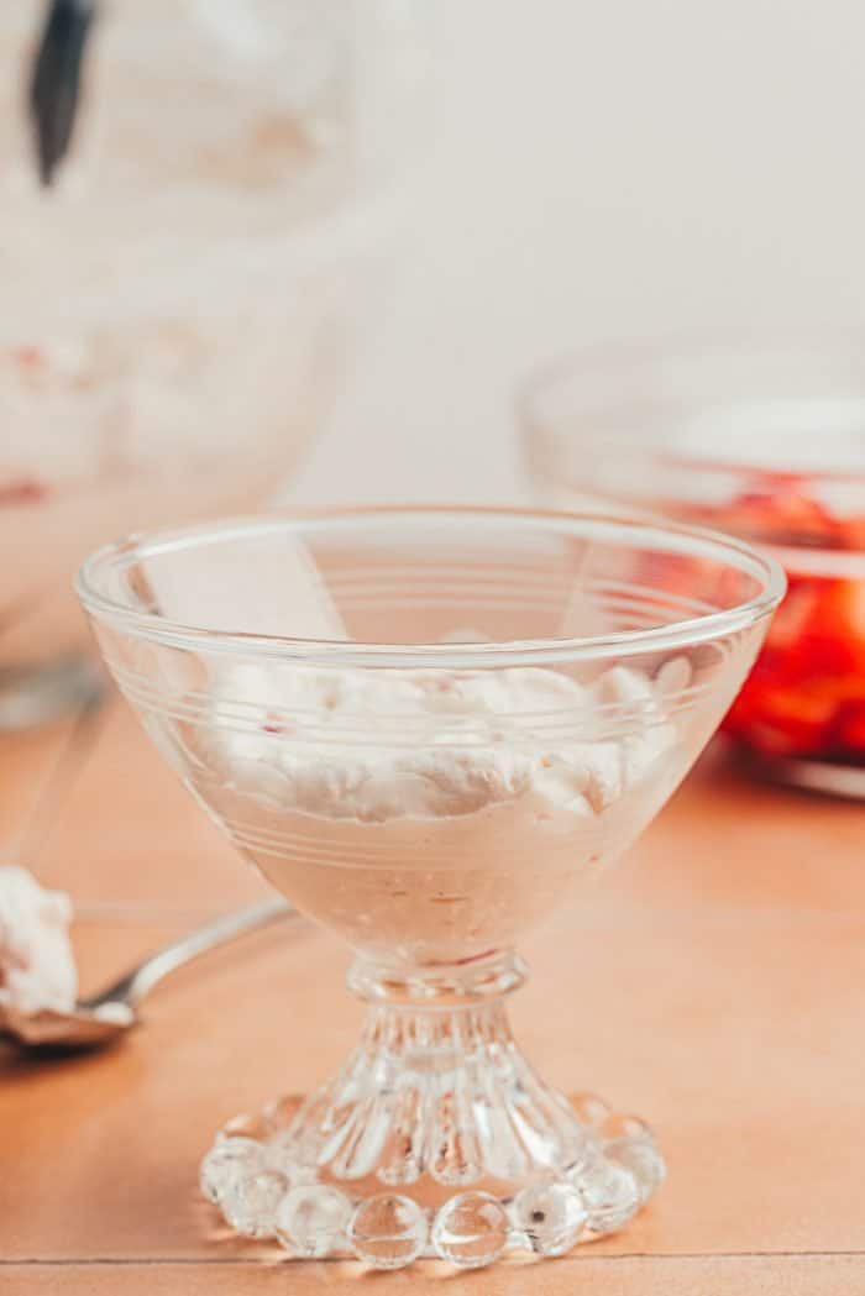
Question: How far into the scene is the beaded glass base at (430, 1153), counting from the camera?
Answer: Somewhere near 37.4 centimeters.

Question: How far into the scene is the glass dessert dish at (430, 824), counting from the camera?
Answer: Somewhere near 34.5 centimeters.

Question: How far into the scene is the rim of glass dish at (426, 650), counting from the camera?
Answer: Somewhere near 33.6 centimeters.

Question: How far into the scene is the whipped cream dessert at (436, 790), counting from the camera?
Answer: Somewhere near 34.4 centimeters.

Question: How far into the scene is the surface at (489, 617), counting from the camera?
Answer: Somewhere near 42.6 centimeters.

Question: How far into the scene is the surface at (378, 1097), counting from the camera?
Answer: Somewhere near 38.1 centimeters.

